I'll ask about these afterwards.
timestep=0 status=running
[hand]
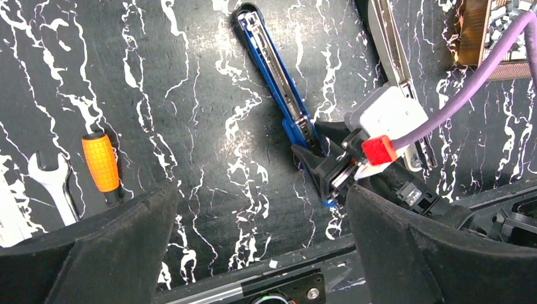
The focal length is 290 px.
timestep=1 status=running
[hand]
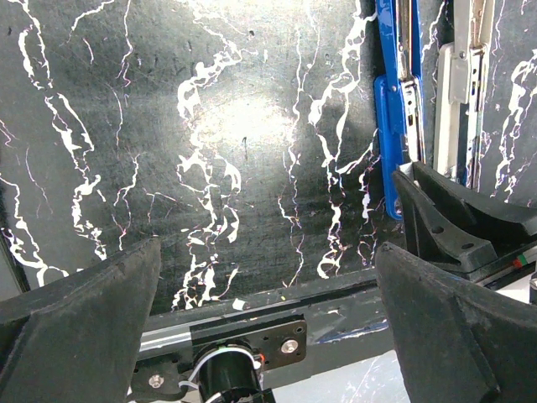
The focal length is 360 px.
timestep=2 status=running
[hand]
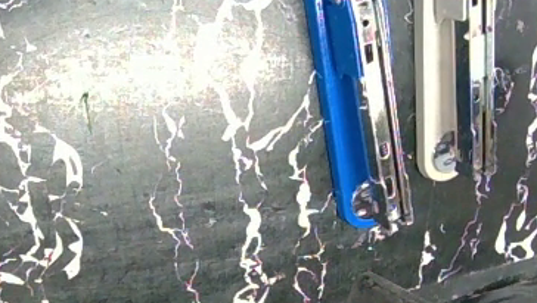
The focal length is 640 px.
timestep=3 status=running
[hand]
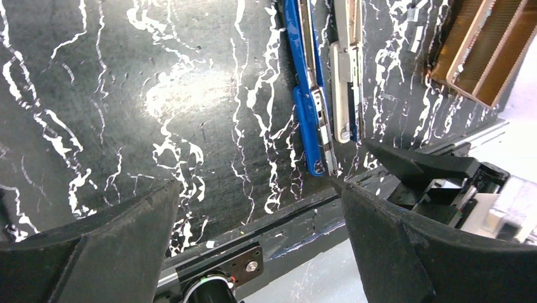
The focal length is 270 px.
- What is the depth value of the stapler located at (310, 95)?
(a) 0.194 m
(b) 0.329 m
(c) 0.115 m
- b
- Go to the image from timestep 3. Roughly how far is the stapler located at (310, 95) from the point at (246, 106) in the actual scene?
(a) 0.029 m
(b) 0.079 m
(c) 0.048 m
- b
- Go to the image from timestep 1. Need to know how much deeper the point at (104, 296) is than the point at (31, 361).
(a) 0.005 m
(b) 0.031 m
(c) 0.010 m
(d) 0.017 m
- b
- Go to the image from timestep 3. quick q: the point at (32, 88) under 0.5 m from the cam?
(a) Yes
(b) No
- a
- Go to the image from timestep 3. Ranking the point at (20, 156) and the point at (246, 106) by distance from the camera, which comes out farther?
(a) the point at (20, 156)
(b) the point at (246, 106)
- b
